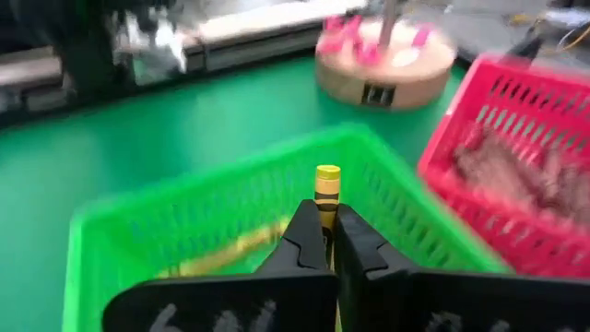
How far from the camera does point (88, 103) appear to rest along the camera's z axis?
0.290 meters

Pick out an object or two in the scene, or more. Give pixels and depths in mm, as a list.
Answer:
- yellow crayon [327, 188]: 102 mm

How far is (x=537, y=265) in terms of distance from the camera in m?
0.155

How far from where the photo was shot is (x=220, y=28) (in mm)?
392

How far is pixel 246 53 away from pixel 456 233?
0.301m

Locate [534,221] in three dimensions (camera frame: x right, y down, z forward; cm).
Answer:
(10.4, 2.4, 13.1)

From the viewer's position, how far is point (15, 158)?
247 mm

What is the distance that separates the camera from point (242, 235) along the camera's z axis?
17.4 centimetres

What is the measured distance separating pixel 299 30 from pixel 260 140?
0.661 ft

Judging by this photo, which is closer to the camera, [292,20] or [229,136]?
[229,136]

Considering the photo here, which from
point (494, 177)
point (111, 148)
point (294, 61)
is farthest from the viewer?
point (294, 61)

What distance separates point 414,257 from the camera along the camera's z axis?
5.75 inches

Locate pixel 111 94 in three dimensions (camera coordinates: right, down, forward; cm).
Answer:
(-18.4, -7.2, 29.5)

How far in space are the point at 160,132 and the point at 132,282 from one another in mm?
153

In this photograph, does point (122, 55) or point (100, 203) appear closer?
point (100, 203)

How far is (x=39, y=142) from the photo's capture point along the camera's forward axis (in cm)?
26.1

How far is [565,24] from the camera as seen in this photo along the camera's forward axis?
2.179m

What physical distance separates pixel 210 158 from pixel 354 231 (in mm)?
186
